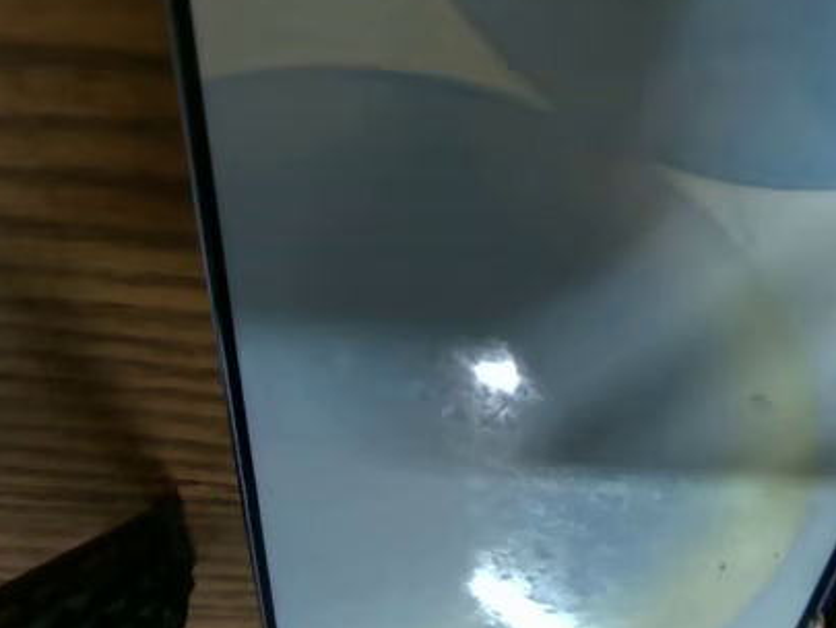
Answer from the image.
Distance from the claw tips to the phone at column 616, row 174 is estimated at 5.8 cm.
